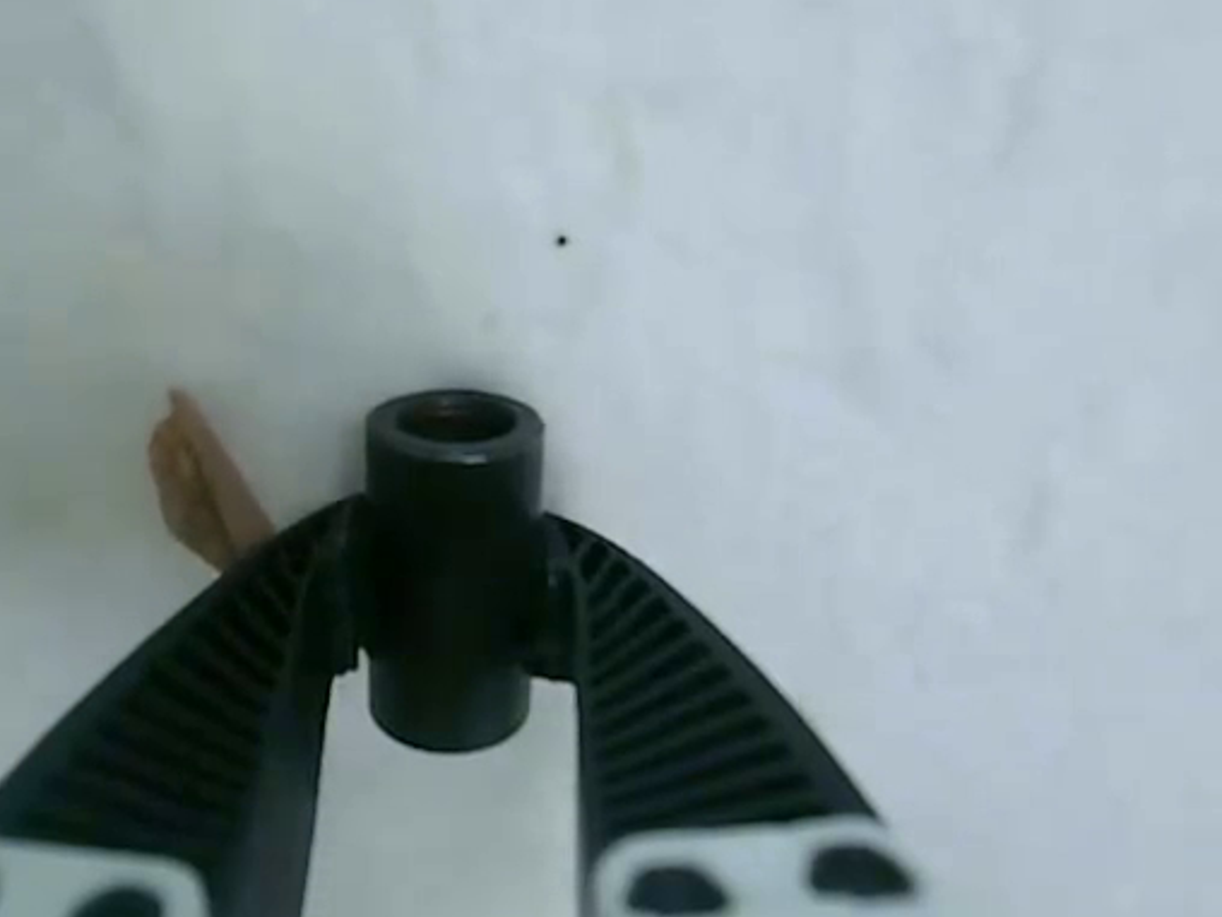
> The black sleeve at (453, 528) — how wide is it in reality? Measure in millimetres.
Roughly 17 mm.
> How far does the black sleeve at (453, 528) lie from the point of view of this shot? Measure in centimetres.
Roughly 10.5 cm.
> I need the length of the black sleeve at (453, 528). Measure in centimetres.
Roughly 3.9 cm.
